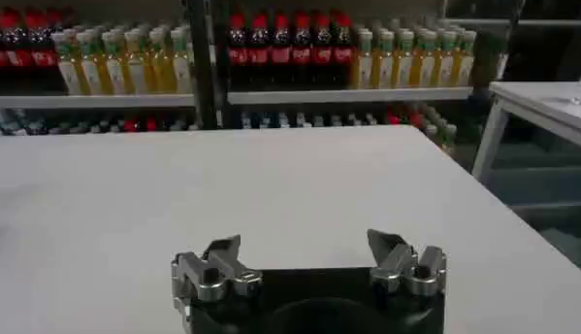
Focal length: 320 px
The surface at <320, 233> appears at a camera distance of 37.2 cm.
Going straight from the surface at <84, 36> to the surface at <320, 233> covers 106.9 cm.
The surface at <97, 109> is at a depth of 132.5 cm.
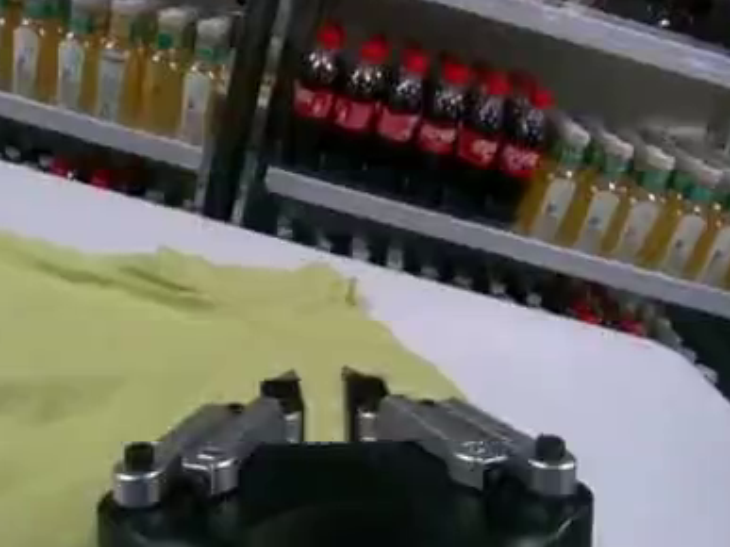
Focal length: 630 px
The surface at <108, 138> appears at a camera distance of 100.2 cm.
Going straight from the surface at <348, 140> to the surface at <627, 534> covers 81.4 cm.
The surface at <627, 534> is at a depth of 32.1 cm.
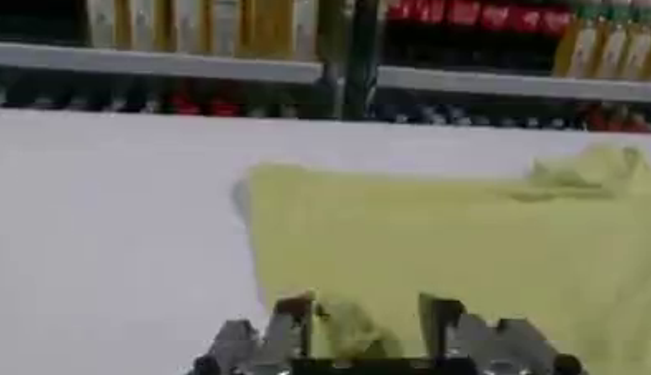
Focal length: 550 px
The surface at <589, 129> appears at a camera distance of 131.3 cm.
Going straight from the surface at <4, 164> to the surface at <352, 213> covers 26.8 cm.
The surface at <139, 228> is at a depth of 36.1 cm.
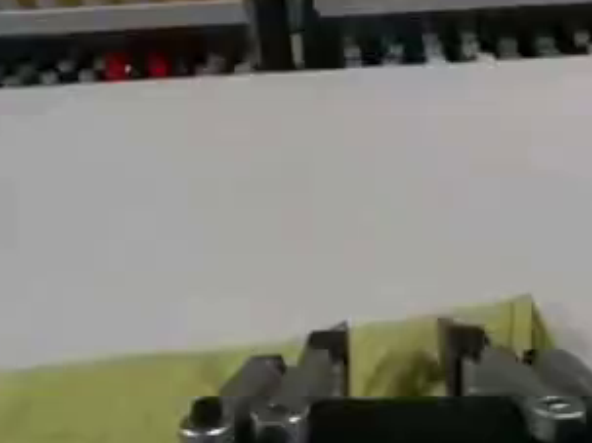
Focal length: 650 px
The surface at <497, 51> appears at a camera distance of 114.7 cm.
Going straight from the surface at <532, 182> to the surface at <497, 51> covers 83.7 cm.
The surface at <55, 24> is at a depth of 109.6 cm.
